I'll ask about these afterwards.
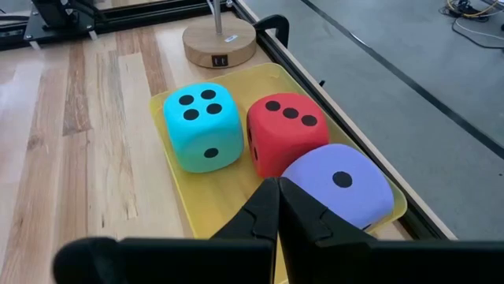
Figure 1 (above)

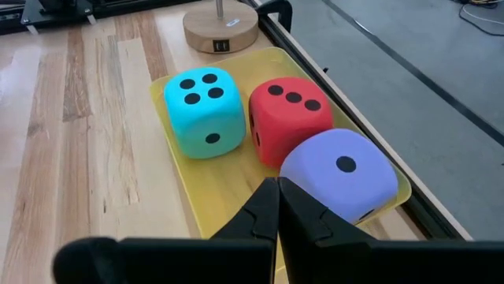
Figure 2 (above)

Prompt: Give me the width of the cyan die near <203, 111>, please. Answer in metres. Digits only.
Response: 0.082

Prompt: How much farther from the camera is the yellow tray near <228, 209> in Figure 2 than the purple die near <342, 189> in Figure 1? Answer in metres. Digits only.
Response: 0.063

